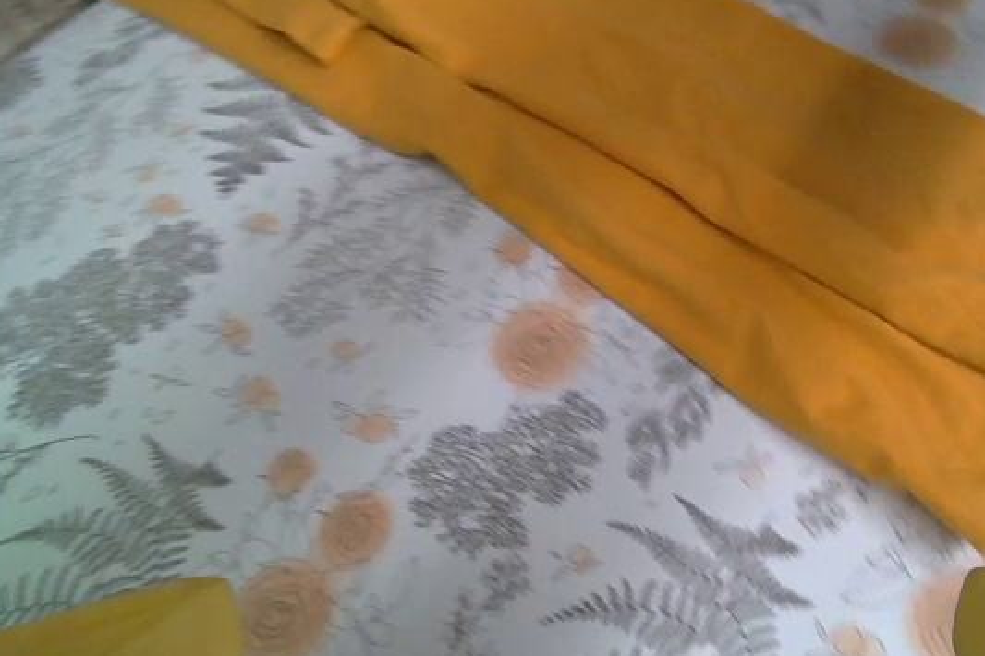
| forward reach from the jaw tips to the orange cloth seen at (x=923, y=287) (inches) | 8.0 |
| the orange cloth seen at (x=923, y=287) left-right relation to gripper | right |
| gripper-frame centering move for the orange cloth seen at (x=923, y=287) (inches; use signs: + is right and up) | 5.3, -1.4 |
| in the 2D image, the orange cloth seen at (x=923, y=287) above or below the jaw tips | above |
